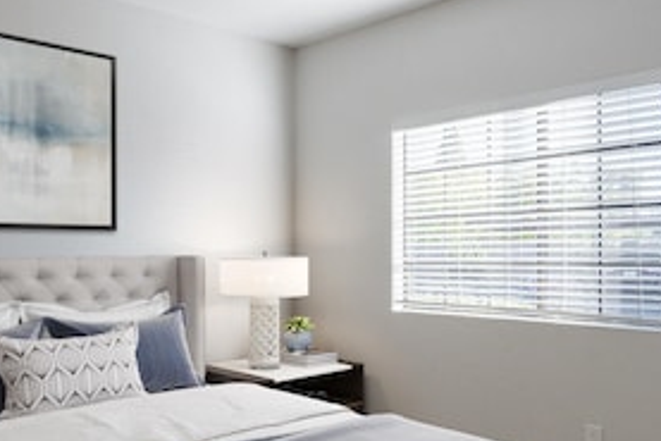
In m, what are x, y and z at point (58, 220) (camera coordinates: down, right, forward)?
(0.00, -1.42, 3.44)

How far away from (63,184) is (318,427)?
193cm

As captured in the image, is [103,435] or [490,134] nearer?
[103,435]

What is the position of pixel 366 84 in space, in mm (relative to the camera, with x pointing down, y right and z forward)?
(-836, 197, 4400)

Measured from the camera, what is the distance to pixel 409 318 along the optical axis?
4.13 metres

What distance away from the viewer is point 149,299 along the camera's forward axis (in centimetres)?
370

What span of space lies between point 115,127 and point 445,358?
2.24m

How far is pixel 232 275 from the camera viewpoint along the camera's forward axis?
13.0 feet

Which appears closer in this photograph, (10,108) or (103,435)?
(103,435)

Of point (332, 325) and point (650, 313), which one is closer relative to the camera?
point (650, 313)

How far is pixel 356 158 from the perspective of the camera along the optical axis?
4.44 meters

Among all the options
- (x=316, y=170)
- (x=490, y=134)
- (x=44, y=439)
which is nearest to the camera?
(x=44, y=439)

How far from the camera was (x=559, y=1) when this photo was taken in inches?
141

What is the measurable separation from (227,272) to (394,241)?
3.42 ft

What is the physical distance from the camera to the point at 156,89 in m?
3.94

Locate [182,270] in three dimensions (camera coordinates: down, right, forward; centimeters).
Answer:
(29, -86, 387)

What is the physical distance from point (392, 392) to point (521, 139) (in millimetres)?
1628

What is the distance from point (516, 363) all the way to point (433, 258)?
2.61 feet

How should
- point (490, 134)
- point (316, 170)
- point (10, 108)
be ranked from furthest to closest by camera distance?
1. point (316, 170)
2. point (490, 134)
3. point (10, 108)

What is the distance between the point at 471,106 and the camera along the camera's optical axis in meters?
3.91

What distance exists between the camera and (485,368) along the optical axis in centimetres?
378

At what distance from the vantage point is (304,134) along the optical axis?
473cm

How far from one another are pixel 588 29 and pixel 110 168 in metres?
2.48
